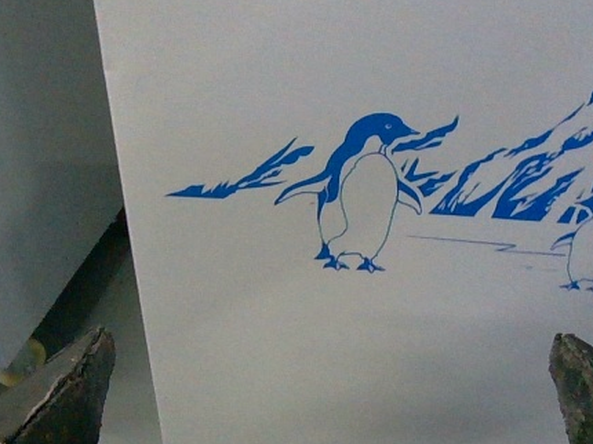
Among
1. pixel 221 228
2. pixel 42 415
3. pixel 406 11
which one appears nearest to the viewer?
pixel 42 415

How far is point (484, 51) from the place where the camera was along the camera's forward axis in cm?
30.3

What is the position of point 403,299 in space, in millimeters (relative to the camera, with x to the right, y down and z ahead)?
(75, 55, 386)

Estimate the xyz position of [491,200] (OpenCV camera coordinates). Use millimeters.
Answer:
(121, -13, 344)

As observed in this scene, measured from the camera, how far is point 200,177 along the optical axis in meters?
0.355

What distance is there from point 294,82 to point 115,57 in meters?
0.105

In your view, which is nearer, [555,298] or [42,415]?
[42,415]

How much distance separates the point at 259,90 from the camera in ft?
1.063

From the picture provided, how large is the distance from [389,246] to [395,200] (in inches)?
1.33

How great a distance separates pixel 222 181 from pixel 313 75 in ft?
0.296

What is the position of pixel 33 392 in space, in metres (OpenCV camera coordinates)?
(-0.038, 0.024, 0.077)

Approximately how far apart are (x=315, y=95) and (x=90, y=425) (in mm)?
261

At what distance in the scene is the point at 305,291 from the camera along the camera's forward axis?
391mm

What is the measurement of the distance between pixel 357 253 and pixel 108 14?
21.1 cm

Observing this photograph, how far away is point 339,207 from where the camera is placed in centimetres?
35.6

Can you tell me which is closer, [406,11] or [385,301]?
[406,11]

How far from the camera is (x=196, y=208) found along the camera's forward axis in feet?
1.205

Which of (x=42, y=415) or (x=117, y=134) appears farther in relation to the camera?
(x=117, y=134)

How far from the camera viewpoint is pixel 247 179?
0.353 m

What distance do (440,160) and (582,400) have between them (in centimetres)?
25.5

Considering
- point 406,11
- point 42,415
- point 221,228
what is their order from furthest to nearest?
point 221,228 → point 406,11 → point 42,415

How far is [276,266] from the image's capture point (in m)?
0.383

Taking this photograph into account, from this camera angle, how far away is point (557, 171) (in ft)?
1.084
